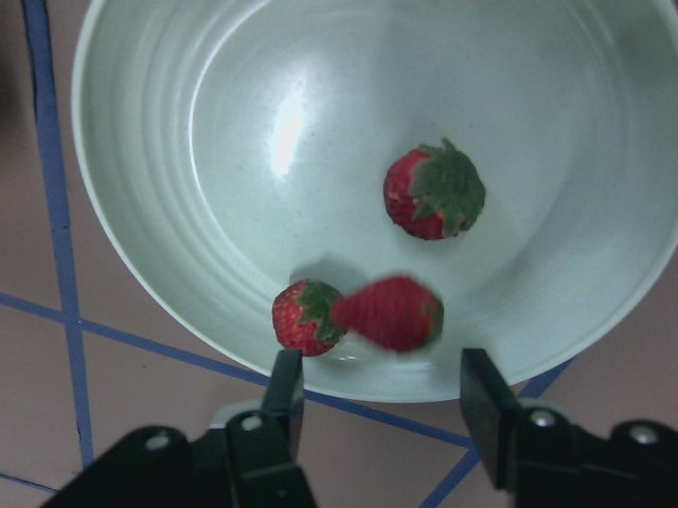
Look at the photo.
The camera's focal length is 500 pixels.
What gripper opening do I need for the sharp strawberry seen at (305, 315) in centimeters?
2.4cm.
